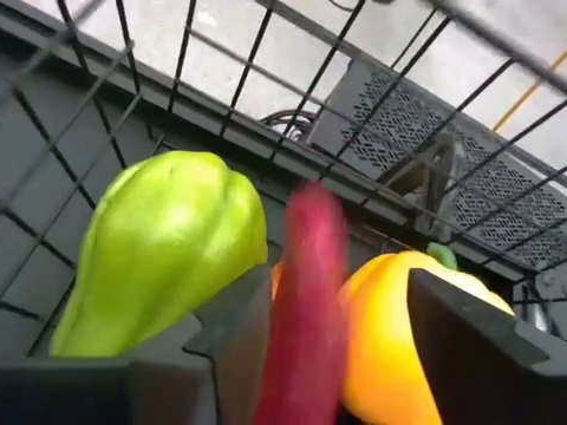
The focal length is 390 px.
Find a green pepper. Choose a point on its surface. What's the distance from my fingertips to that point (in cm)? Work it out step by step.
Where the fingertips would meet: pixel (345, 279), depth: about 10.9 cm
Green pepper: pixel (175, 237), depth: about 13.5 cm
Ahead = object depth - fingertip depth = 13.5 - 10.9 = 2.6 cm
Right of the fingertips: about -5.7 cm
Down from the fingertips: about -1.0 cm
Distance = sqrt(ahead^2 + right^2 + down^2) = sqrt(2.6^2 + (-5.7)^2 + (-1.0)^2) = 6.3 cm
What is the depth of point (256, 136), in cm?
21.3
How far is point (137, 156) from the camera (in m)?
0.200
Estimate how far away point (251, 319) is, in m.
0.080
